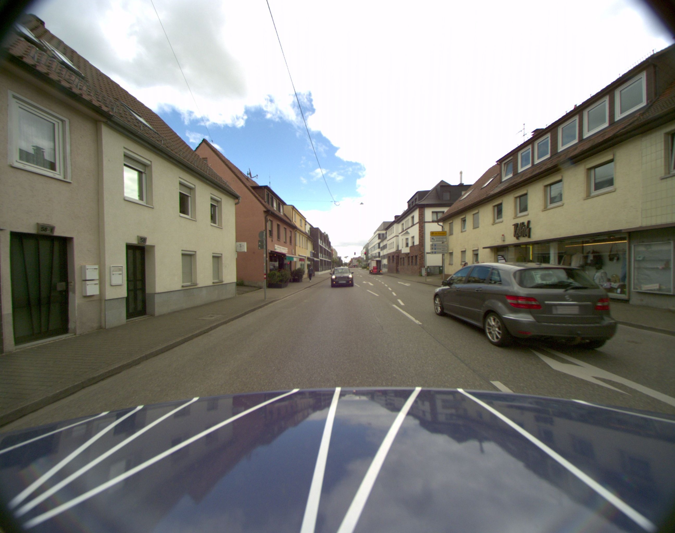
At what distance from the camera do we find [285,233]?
881 inches

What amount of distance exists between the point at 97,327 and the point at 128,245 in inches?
85.0

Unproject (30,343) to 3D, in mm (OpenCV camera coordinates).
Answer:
(-6037, 1450, 4648)

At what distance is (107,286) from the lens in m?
5.85

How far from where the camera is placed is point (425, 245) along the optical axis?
30.9 m

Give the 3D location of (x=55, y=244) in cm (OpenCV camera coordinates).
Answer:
(-604, -52, 505)

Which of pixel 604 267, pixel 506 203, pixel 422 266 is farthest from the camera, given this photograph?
pixel 422 266

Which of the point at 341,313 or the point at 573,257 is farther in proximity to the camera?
the point at 573,257

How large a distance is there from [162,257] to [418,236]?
29.0 metres

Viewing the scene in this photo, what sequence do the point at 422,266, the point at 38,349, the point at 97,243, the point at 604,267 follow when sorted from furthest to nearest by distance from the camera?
the point at 422,266 → the point at 604,267 → the point at 97,243 → the point at 38,349

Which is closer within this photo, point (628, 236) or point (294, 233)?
point (628, 236)

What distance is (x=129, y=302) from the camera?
6.75 metres

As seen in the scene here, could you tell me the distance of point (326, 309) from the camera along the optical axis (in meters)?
9.47

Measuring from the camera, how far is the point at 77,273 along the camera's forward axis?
5.33m

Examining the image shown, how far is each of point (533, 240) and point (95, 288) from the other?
17347 mm

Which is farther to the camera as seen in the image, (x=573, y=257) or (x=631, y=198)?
(x=573, y=257)

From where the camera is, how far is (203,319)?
7630mm

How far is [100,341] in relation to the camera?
17.7 feet

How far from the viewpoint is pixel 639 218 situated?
308 inches

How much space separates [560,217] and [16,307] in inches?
690

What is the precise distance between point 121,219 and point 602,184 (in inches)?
766

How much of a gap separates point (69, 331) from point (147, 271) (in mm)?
2343

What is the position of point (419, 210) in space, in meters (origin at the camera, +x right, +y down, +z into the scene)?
(10.50, -7.58, 30.91)
